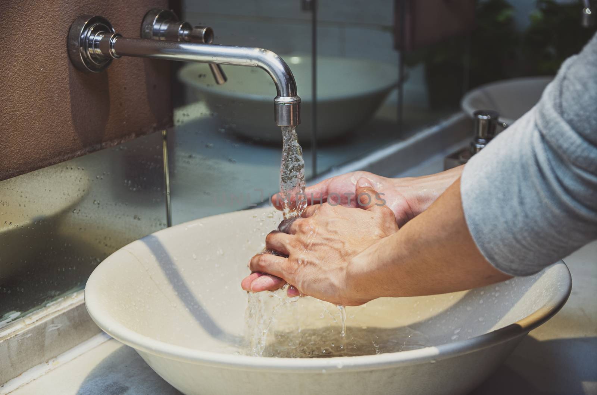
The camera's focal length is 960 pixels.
Input: How far off is the soap dispenser seen at (479, 137) from whoever took this picture? No need to be exact.
Output: 104cm.
Input: Checking: how far is the sink basin interior seen at (214, 300) from the chrome faucet seen at (179, 47)? No need to be exact.
Output: 24cm.
Input: Could you estimate how far the sink basin interior seen at (214, 300) is from the camera? No need to be exact.
Output: 90cm.
